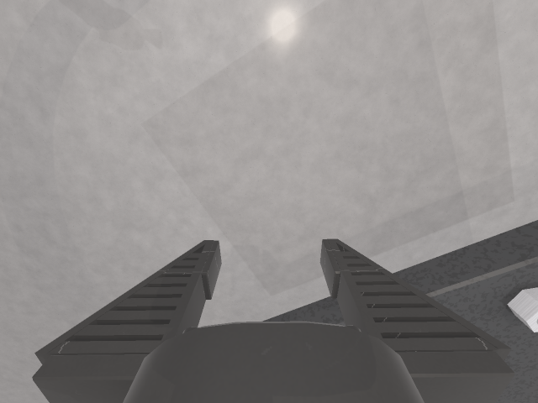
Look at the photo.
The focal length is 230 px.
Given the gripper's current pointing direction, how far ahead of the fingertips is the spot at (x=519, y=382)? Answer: Looks like 0.026 m.
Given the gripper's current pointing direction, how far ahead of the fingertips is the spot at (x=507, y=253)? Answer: Looks like 0.035 m.
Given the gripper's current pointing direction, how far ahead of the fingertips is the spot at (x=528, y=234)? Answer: Looks like 0.043 m.
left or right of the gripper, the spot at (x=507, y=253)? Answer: Right, judging by the image.
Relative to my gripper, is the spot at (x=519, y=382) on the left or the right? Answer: Pretty sure it's right.
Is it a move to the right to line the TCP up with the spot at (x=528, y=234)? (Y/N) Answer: Y
